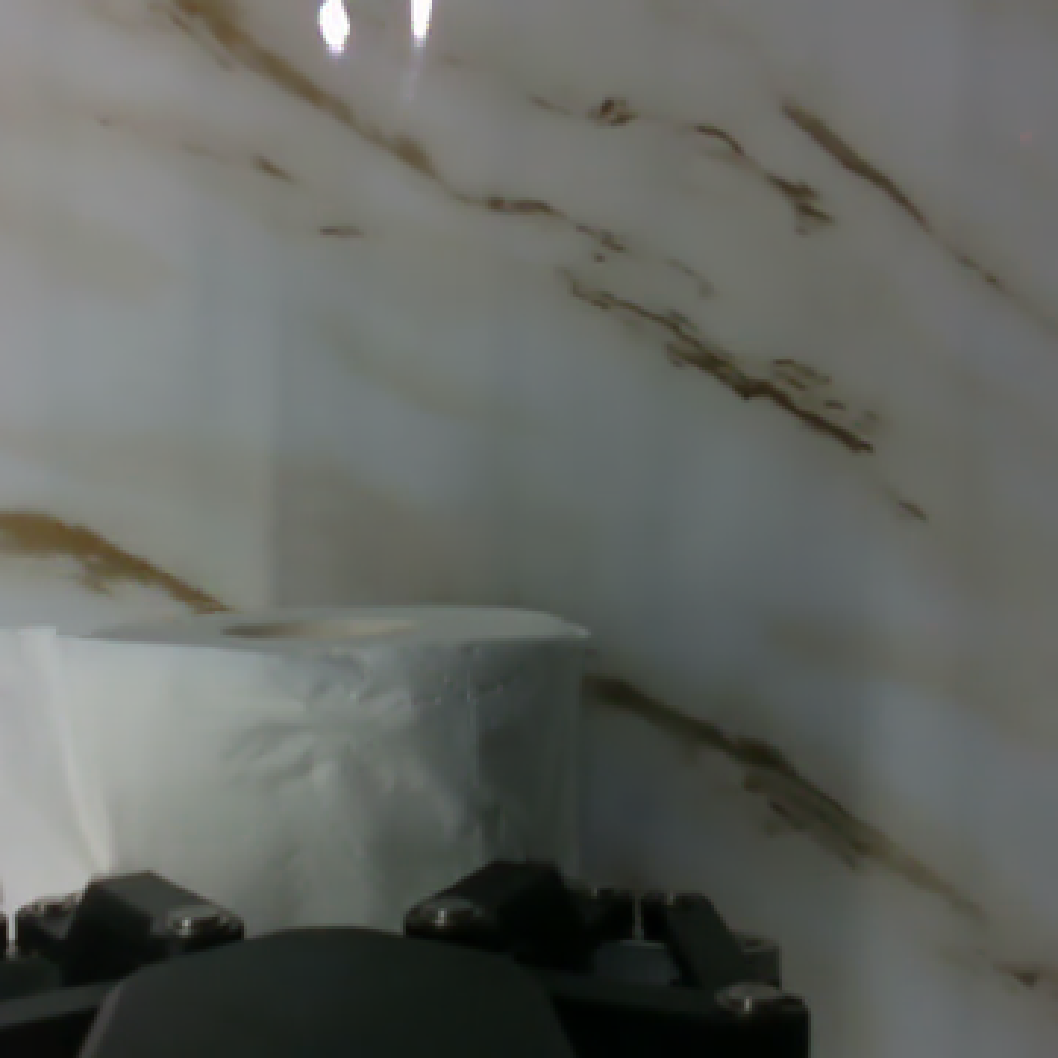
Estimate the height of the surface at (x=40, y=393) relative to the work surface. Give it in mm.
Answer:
0 millimetres.
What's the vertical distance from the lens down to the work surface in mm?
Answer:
349 millimetres.
